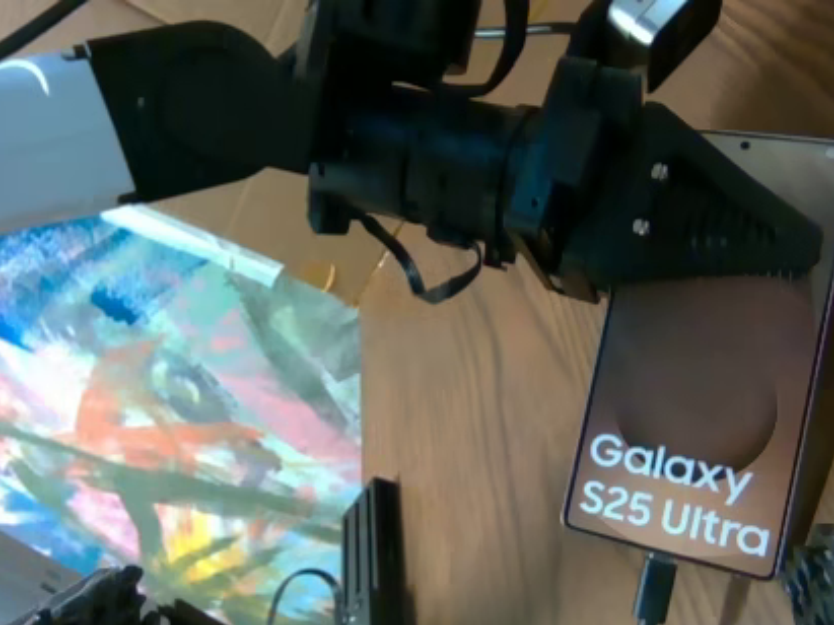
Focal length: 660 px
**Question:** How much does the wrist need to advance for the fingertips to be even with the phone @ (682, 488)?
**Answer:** 128 mm

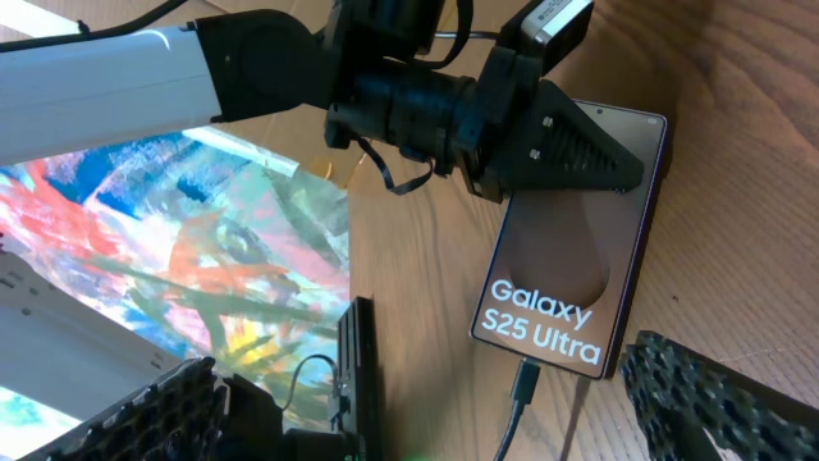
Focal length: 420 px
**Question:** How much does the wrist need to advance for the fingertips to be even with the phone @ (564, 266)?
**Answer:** 140 mm

